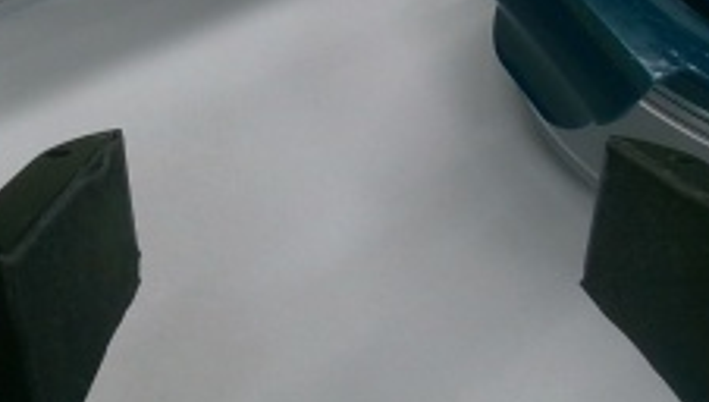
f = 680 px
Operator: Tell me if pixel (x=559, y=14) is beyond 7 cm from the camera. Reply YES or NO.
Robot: YES
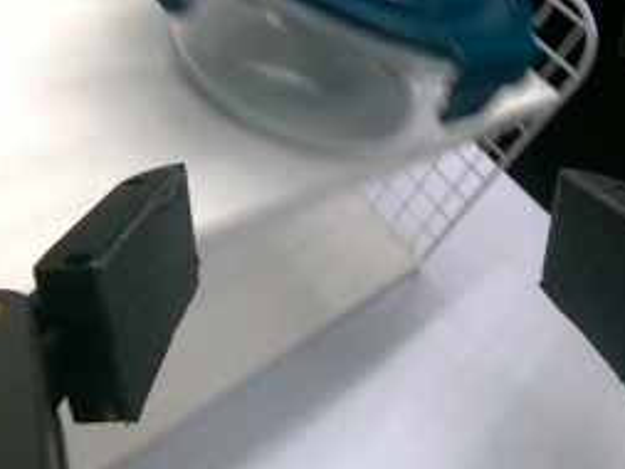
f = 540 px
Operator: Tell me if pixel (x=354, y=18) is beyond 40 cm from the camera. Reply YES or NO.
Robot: NO
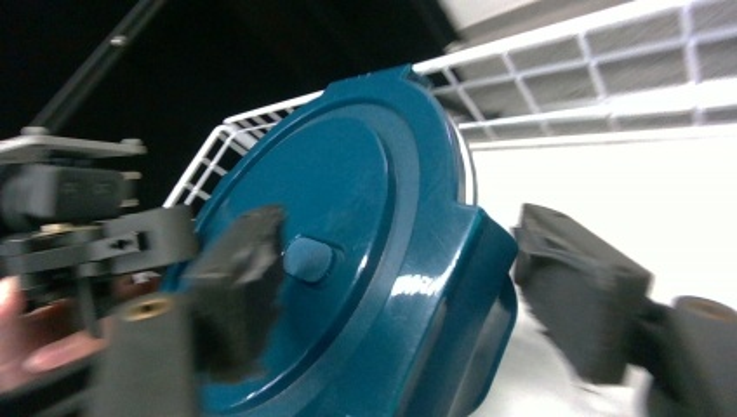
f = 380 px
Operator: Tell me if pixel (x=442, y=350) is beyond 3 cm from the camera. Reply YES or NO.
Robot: YES
